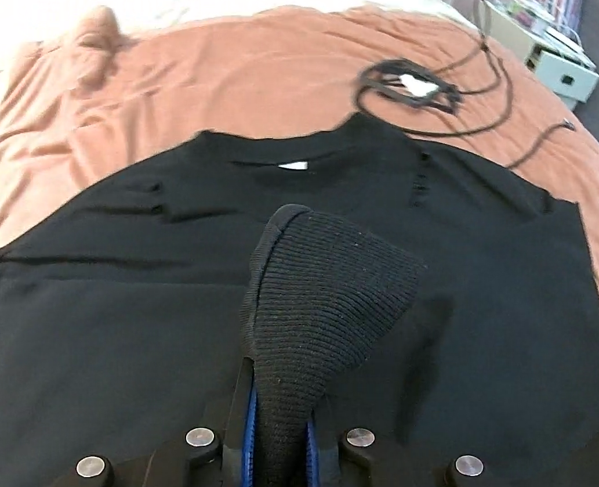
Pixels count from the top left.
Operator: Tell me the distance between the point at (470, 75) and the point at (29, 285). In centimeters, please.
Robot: 59.6 cm
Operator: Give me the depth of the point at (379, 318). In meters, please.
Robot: 0.116 m
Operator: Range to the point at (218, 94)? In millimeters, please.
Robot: 350 mm
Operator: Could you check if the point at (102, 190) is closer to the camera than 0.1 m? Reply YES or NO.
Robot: NO
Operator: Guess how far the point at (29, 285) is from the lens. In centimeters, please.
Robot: 23.6 cm
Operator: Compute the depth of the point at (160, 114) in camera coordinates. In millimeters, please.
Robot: 321 mm
